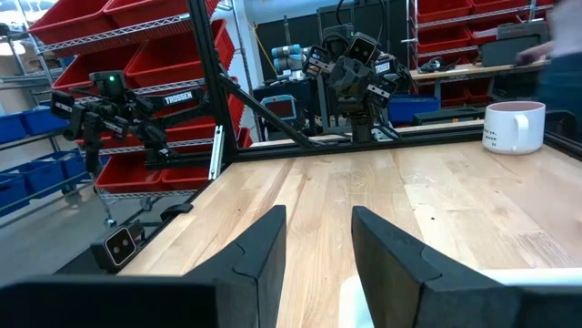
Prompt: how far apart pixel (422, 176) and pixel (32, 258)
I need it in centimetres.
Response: 296.5 centimetres

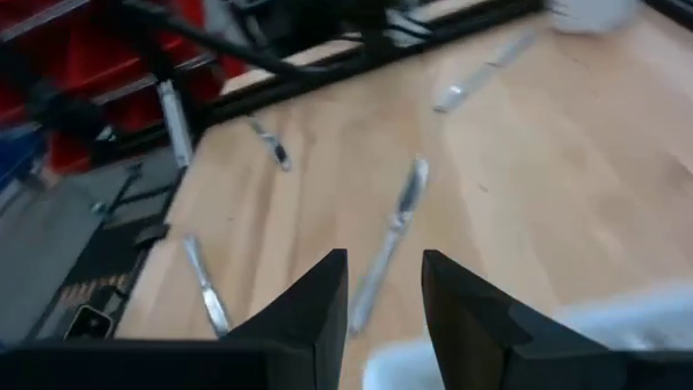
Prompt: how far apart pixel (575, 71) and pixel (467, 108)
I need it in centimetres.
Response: 13.5 centimetres

